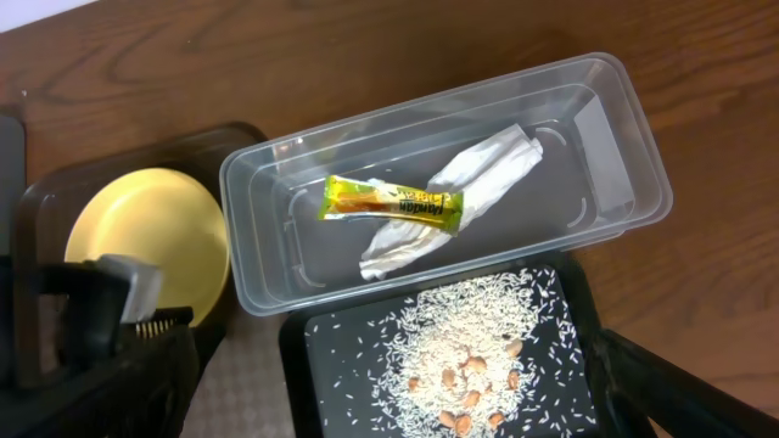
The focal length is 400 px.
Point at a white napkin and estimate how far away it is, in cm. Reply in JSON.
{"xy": [488, 168], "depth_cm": 36.3}
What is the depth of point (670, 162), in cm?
36.6
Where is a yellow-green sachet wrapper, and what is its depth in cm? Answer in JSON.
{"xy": [358, 200], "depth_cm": 37.1}
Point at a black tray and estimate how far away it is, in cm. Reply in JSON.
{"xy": [318, 366], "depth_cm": 37.8}
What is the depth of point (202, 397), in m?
0.390
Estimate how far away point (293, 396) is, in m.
0.368
